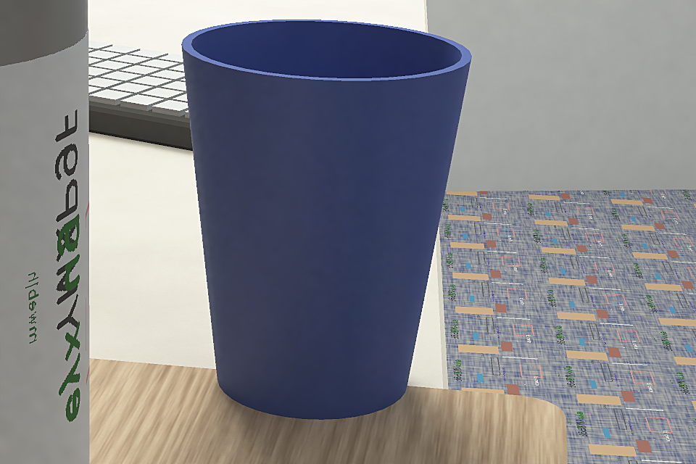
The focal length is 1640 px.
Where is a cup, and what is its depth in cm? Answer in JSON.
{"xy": [320, 203], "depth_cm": 48.3}
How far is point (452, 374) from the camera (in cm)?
295.7
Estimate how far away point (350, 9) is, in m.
1.19
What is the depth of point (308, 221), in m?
0.49
